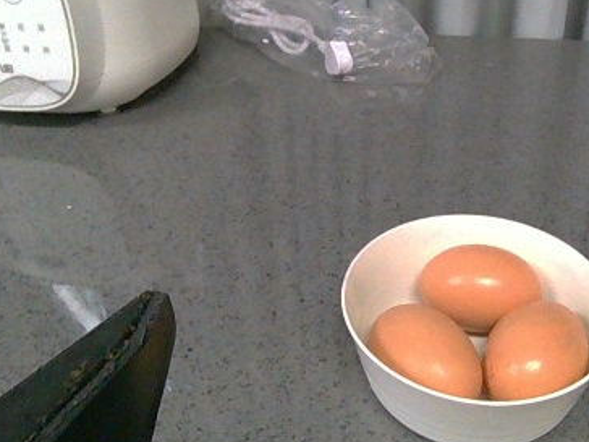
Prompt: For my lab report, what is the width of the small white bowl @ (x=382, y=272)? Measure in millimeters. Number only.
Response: 113

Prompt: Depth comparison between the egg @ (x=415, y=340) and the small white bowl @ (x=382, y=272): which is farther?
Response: small white bowl

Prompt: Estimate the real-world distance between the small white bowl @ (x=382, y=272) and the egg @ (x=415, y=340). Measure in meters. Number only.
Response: 0.052

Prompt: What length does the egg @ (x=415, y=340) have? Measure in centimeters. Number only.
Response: 4.9

